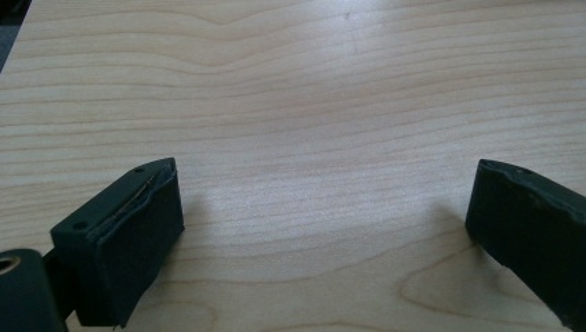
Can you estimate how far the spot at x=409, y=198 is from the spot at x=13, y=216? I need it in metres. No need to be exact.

around 0.13 metres

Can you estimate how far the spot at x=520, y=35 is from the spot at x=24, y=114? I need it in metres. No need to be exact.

around 0.21 metres

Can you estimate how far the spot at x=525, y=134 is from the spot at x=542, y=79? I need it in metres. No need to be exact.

around 0.03 metres

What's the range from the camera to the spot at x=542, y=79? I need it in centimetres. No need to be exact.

around 12 centimetres

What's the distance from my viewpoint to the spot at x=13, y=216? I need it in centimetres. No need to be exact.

around 10 centimetres

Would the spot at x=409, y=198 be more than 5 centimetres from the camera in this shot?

yes

